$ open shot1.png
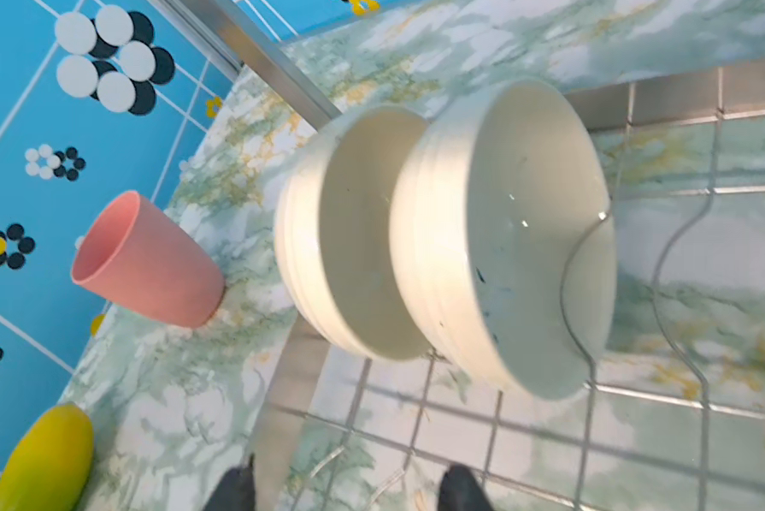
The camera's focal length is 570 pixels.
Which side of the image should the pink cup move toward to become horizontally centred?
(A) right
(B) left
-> A
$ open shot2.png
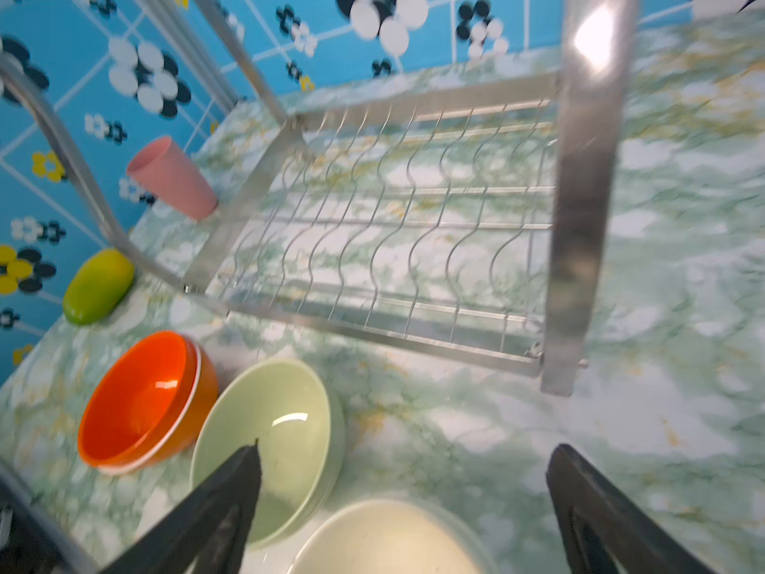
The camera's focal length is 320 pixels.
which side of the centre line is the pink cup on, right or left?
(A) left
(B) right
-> A
